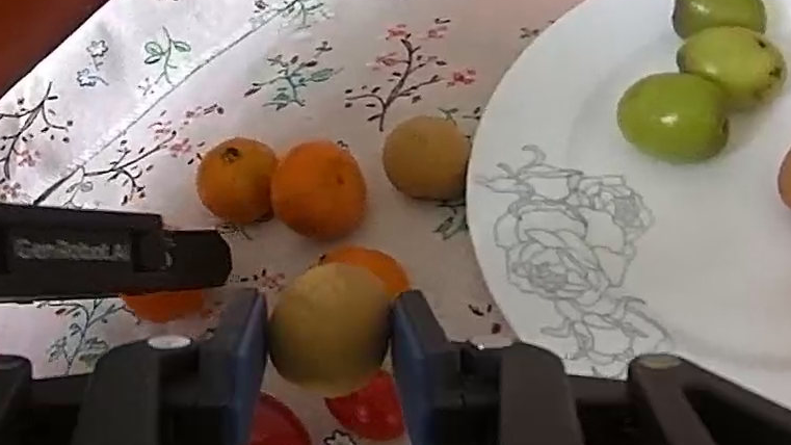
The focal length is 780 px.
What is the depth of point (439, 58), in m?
0.31
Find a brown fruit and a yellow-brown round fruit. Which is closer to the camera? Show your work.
Brown fruit: pixel (424, 156), depth ~ 25.0 cm
Yellow-brown round fruit: pixel (325, 335), depth ~ 12.8 cm
Compare the depths: 12.8 < 25.0
Answer: yellow-brown round fruit
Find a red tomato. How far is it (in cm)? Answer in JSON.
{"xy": [280, 443], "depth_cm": 20.3}
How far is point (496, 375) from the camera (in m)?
0.09
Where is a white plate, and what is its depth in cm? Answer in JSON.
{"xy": [614, 255], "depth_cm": 21.3}
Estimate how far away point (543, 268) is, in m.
0.21
